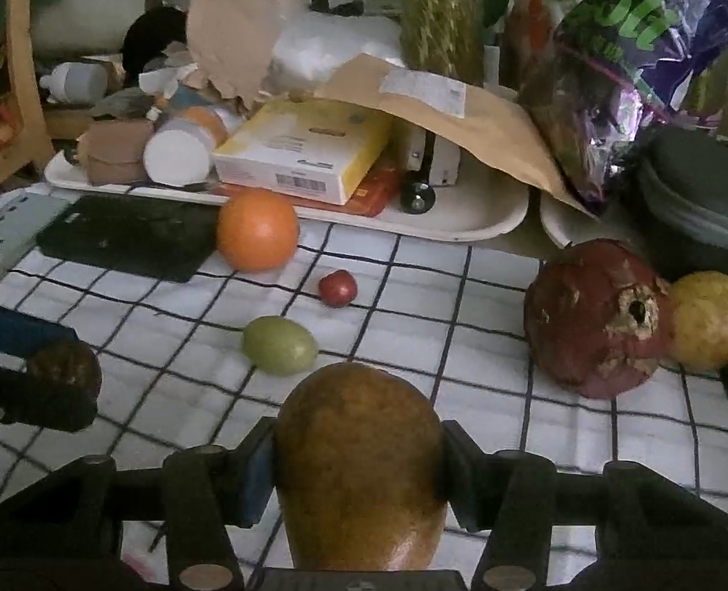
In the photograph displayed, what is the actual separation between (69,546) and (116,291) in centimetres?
28.8

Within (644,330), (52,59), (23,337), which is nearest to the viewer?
(23,337)

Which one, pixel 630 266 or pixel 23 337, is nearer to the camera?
pixel 23 337

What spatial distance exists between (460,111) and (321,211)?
116 millimetres

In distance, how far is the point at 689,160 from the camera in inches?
11.11

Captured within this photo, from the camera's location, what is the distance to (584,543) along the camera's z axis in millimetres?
186

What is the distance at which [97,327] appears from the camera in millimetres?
288

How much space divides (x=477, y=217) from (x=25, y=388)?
0.297 m

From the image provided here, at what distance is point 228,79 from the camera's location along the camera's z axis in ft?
1.248

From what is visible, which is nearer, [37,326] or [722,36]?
[37,326]

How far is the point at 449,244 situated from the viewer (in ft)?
1.094

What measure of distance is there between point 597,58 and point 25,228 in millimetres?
453

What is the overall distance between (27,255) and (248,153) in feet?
0.639

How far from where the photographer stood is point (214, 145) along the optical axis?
0.378 metres

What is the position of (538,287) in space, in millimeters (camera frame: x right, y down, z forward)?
(83, -4, 238)

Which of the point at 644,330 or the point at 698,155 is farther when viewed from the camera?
the point at 698,155

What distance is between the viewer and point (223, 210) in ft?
0.990

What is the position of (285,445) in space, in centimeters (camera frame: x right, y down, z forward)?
(-1.9, 3.6, 12.0)

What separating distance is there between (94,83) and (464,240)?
0.788 m

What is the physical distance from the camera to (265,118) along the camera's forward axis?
404 millimetres

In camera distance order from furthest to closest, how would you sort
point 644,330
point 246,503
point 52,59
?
point 52,59
point 644,330
point 246,503

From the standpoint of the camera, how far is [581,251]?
8.97 inches

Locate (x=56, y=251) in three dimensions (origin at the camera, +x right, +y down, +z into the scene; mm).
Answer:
(-229, -34, 337)
